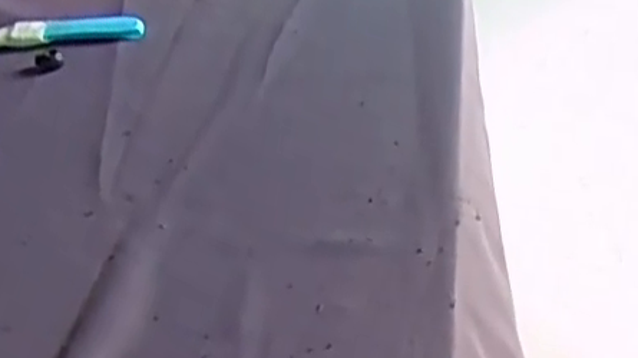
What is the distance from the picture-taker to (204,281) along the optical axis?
0.449 metres

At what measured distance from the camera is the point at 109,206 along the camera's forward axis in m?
0.501

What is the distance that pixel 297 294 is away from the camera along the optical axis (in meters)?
0.433

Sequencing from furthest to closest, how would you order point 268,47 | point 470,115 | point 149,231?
point 268,47 > point 470,115 > point 149,231

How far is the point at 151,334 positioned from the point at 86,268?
0.207 ft

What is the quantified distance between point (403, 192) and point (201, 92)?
161 mm

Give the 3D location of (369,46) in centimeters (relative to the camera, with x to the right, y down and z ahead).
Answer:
(3.5, -9.1, 60.4)

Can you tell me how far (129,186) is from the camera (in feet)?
1.687

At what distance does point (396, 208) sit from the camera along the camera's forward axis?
0.483m

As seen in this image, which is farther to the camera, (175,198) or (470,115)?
(470,115)

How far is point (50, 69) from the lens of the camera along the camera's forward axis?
0.631 m

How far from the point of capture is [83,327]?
0.430m

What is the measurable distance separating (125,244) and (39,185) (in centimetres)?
8.8

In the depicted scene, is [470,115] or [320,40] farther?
[320,40]

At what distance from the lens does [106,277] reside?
45.6 cm

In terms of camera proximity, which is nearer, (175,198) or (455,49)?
(175,198)

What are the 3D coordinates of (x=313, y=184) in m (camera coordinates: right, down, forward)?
(-0.003, 0.003, 0.498)

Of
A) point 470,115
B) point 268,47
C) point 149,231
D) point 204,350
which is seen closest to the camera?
point 204,350

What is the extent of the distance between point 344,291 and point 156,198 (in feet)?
0.439

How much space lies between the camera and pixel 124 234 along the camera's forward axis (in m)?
0.480

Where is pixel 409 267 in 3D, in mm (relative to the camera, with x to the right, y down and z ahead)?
(46, 45, 449)

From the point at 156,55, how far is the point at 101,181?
0.127 meters

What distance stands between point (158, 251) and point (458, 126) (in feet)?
0.635
